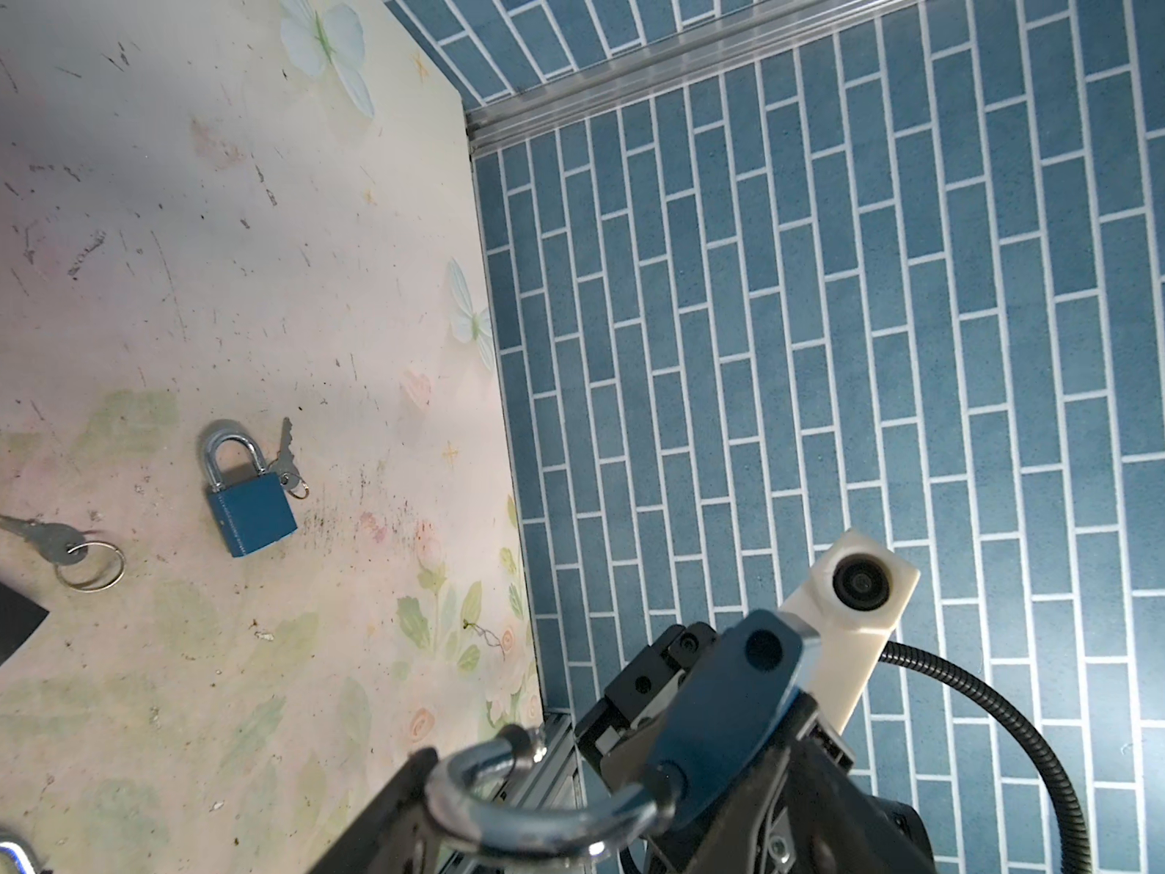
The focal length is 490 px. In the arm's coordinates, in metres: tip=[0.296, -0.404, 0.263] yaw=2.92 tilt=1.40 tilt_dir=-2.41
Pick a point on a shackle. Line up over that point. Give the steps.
Shackle: pixel (538, 828)
Going straight down, the gripper lands at: (609, 768)
Offset right in the picture ~ -0.027 m
Offset up in the picture ~ -0.006 m
Picture right, in the arm's axes = (cos(yaw), sin(yaw)) = (cos(2.92), sin(2.92)) = (-0.976, 0.220)
Picture up, in the arm's axes = (-sin(yaw), cos(yaw)) = (-0.220, -0.976)
Move = offset right * picture right + offset up * picture up = -0.027 * (-0.976, 0.220) + (-0.006) * (-0.220, -0.976) = (0.028, 0.000) m
New position = tip + move = (0.296, -0.404) + (0.028, 0.000) = (0.324, -0.404) m
Length of the move = sqrt(0.028**2 + 0.000**2) = 0.028 m
Lined up to begin with (within 0.02 m)? 0.028 >= 0.02, so no
